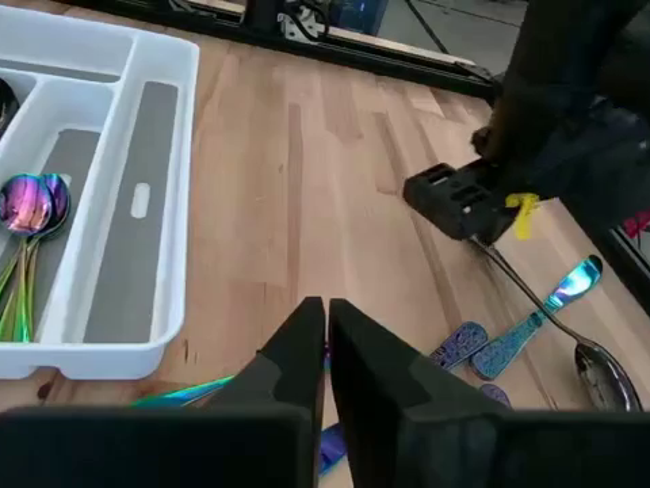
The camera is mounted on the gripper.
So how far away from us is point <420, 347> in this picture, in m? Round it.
Roughly 0.30 metres

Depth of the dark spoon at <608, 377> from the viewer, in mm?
Roughly 309 millimetres

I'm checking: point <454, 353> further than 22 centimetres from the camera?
Yes

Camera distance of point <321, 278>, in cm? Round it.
Roughly 32 centimetres

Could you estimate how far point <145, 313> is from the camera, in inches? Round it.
Roughly 10 inches

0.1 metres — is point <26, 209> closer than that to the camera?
No

